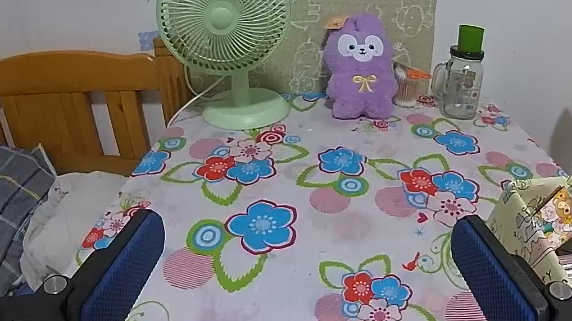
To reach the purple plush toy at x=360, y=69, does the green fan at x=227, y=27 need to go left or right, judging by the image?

right

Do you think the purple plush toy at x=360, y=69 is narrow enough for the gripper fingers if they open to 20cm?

yes

